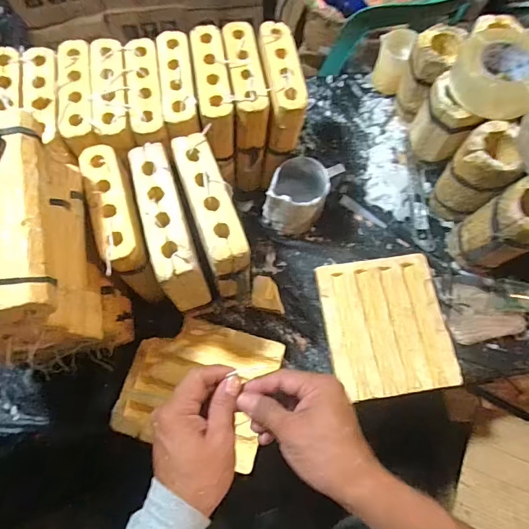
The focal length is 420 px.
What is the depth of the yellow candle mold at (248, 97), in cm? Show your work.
Opposite edges: (241, 21), (256, 190)
True size ≈ 27.0 cm
Size in pixels = √((256 − 241)² + (190 − 21)²) = 170 px
Depth = focal length × true size / size in pixels = 420 × 27.0 / 170 = 66.7 cm
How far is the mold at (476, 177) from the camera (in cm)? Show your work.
Opposite edges: (429, 201), (518, 135)
True size ≈ 17.6 cm
Size in pixels = √((518 − 429)² + (201 − 135)²) = 111 px
Depth = focal length × true size / size in pixels = 420 × 17.6 / 111 = 66.6 cm
